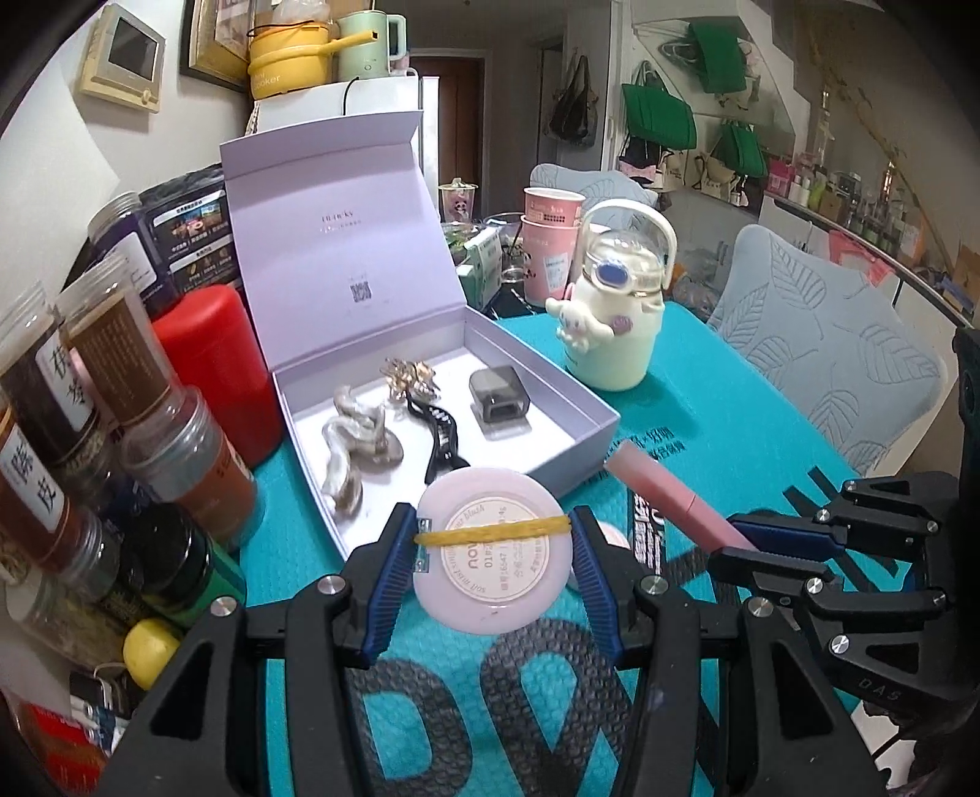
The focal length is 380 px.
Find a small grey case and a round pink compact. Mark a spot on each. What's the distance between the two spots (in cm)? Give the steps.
Small grey case: at (498, 402), depth ≈ 32.0 cm
Round pink compact: at (490, 546), depth ≈ 10.7 cm
Offset in the image plane ≈ 5.0 cm
Depth offset = 32.0 - 10.7 = 21.3 cm
Distance = √(offset in the image plane² + depth offset²) = √(5.0² + 21.3²) = 21.9 cm
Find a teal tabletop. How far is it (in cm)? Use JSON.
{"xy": [723, 442], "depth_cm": 33.4}
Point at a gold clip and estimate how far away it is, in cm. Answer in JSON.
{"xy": [414, 376], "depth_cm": 34.9}
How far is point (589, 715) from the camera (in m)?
0.164
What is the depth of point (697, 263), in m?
1.852
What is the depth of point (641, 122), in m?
1.307
